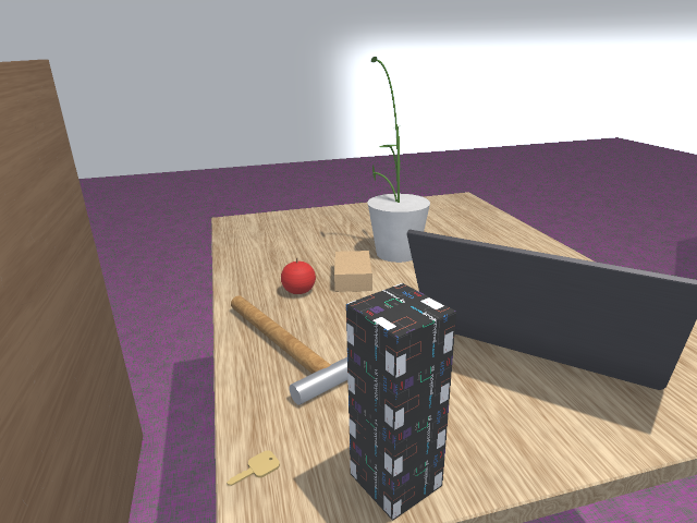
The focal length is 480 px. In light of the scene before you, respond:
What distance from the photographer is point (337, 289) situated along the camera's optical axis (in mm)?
869

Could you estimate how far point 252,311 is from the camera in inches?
30.08

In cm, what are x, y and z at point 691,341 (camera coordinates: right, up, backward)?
(49.9, -11.7, -70.5)

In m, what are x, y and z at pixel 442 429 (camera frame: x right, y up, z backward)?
(0.087, -0.156, -0.449)

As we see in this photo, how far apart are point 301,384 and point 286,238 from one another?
1.882 ft

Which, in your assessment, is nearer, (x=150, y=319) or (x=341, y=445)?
(x=341, y=445)

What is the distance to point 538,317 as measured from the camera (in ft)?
2.021

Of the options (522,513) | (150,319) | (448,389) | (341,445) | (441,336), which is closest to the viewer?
(441,336)

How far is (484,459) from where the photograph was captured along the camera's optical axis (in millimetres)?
514

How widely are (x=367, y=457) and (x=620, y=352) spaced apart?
35.0 centimetres

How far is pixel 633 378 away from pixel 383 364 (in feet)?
1.338

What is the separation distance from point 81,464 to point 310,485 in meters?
0.688

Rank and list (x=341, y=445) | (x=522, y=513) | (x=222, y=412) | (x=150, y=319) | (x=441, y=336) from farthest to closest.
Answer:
(x=150, y=319)
(x=222, y=412)
(x=341, y=445)
(x=522, y=513)
(x=441, y=336)

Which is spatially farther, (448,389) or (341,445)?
(341,445)

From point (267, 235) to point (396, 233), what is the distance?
13.53 inches

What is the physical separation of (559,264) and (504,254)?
5.9 cm

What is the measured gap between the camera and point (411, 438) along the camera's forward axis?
16.65 inches

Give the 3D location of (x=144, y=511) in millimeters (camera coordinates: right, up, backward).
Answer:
(-525, -642, -1243)

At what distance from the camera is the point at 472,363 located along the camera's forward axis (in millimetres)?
668

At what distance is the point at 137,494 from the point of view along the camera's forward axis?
4.241ft

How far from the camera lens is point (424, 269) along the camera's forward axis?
2.148ft

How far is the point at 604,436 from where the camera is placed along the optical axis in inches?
21.26

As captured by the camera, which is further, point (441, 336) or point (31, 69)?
point (31, 69)
